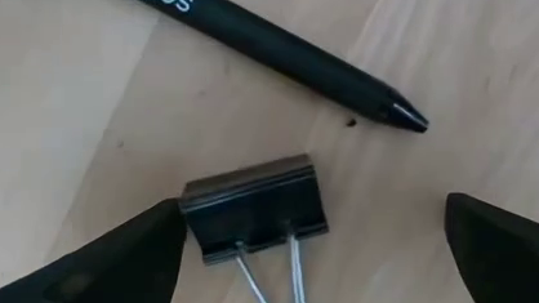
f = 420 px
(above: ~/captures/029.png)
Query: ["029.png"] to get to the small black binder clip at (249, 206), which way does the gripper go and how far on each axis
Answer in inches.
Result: Left by 0.6 inches; up by 0.3 inches; back by 0.5 inches.
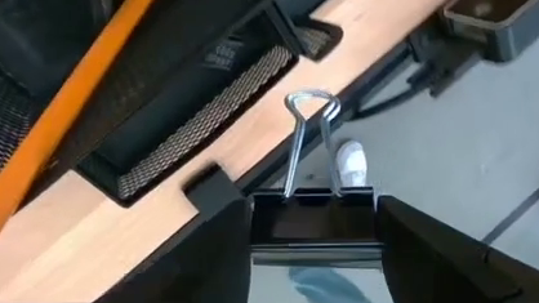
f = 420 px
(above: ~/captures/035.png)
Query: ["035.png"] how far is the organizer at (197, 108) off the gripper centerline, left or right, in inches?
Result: Left by 1.9 inches.
